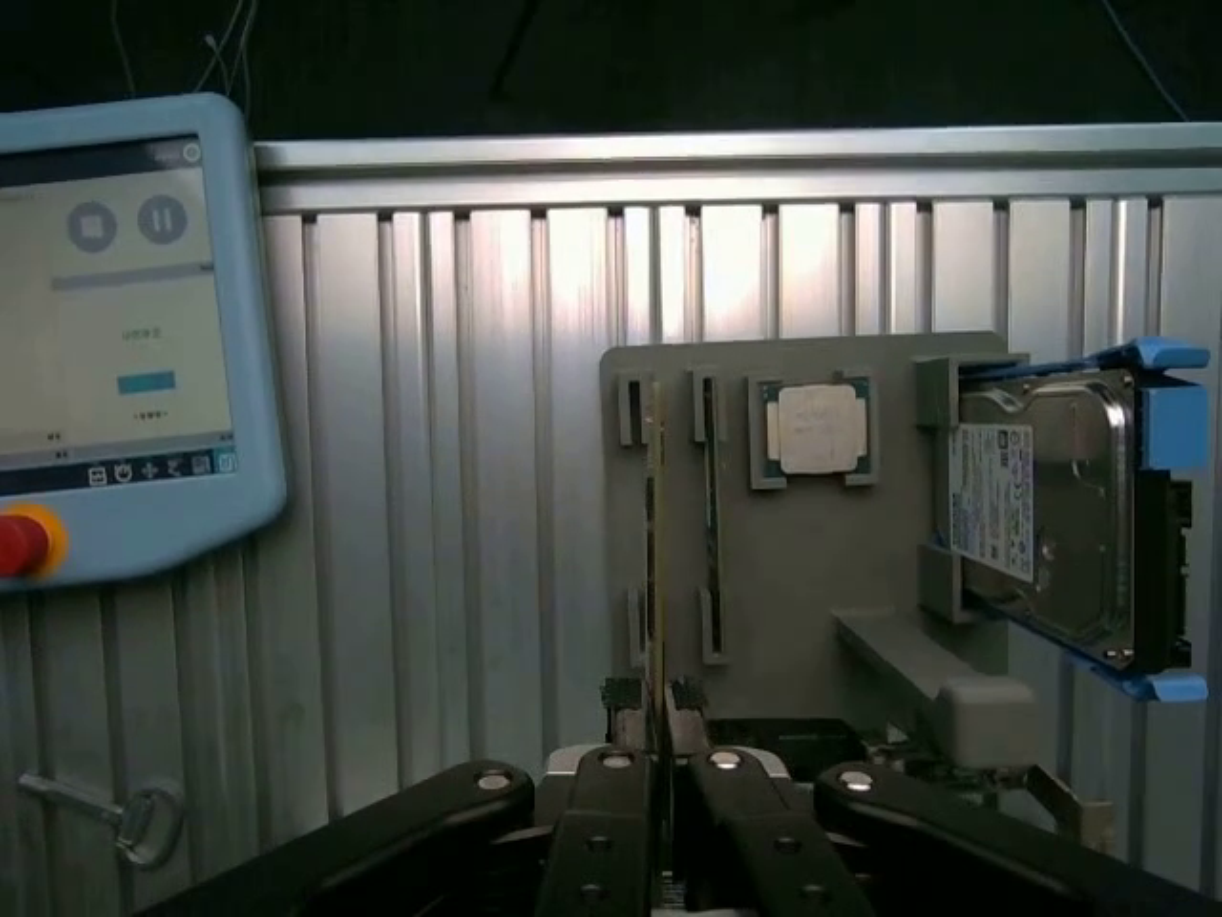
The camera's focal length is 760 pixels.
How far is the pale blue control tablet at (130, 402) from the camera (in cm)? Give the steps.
Actual size ≈ 22.5 cm
Edges: (101, 105), (148, 574)
Size in the image = √((148 - 101)² + (574 - 105)²) = 471 px
Distance from the camera = focal length · actual size / size in the image = 760 · 22.5 / 471 = 36.3 cm
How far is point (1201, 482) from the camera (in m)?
0.394
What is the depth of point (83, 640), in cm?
40.1
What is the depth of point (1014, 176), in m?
0.385
